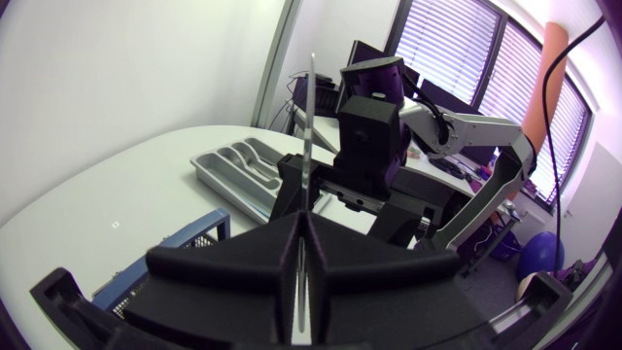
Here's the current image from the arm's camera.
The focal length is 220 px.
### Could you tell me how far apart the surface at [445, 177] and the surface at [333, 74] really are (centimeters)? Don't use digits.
One hundred forty-three centimetres

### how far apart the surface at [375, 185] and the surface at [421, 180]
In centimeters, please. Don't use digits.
Two hundred thirty-eight centimetres

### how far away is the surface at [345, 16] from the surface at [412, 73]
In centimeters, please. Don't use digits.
Ninety-seven centimetres

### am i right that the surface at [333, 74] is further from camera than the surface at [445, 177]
Yes

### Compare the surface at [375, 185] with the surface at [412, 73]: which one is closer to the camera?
The surface at [375, 185]

